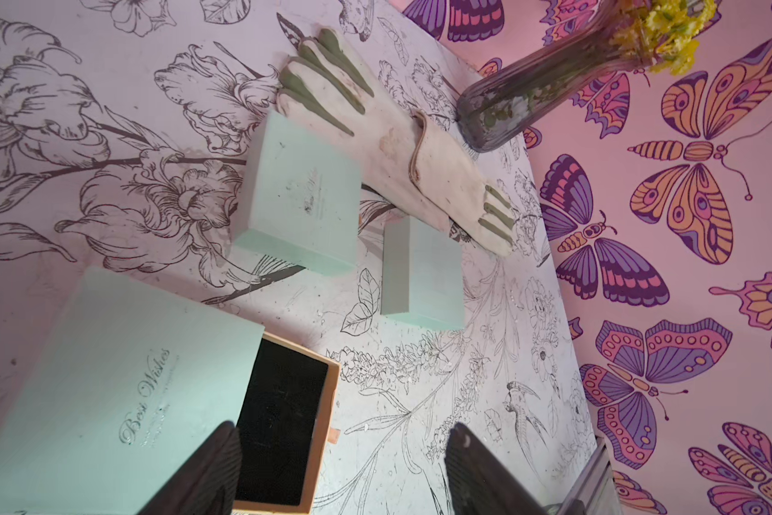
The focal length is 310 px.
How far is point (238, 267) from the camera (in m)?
0.221
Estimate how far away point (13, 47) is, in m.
0.168
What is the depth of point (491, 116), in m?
0.451
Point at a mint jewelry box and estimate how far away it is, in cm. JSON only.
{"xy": [152, 367], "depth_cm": 14.8}
